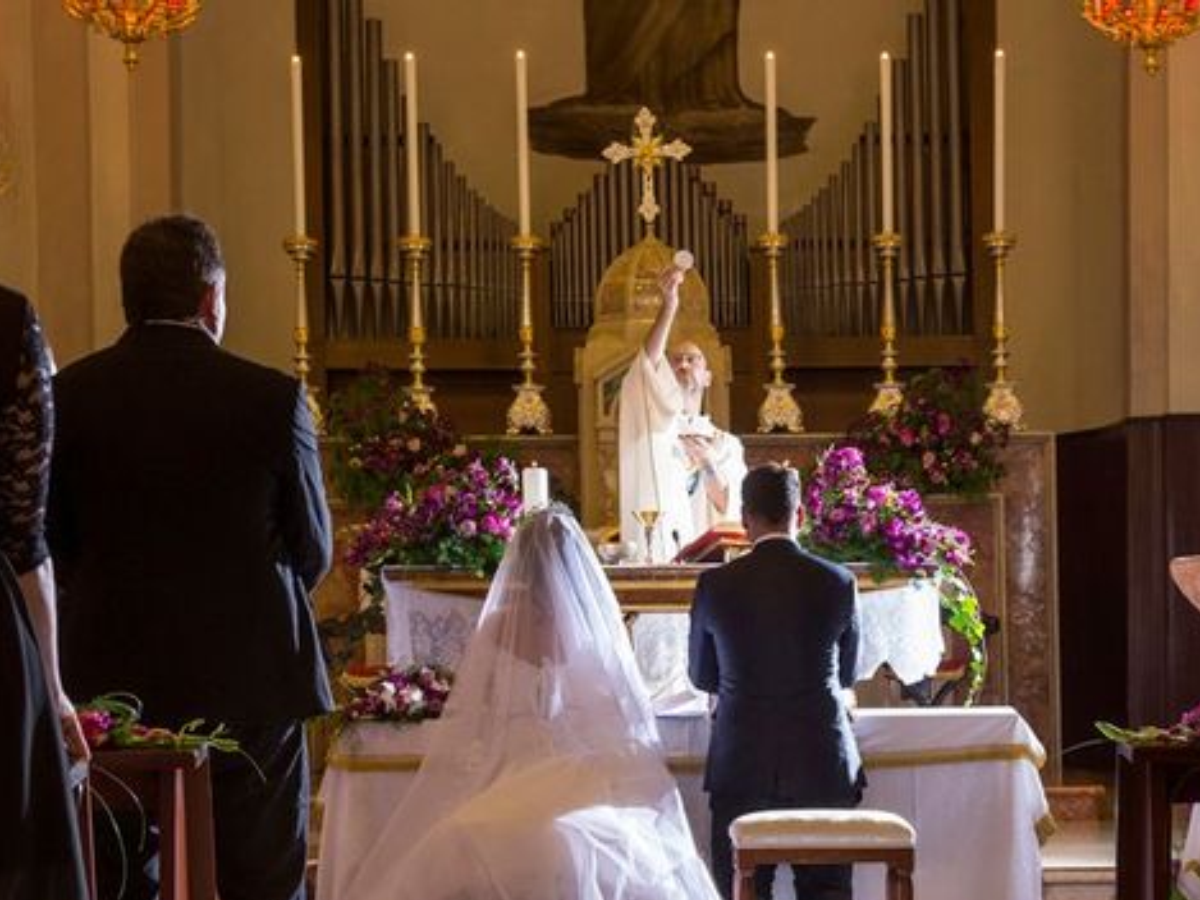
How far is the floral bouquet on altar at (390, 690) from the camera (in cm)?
777.3
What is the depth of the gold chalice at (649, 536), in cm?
969.5
